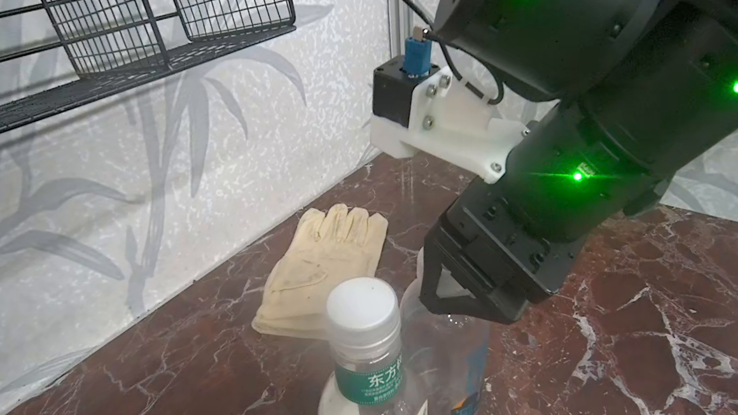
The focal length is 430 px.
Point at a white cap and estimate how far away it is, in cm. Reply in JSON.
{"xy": [361, 305], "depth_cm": 22.3}
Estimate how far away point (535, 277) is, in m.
0.213
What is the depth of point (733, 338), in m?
0.429
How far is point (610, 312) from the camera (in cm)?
47.2
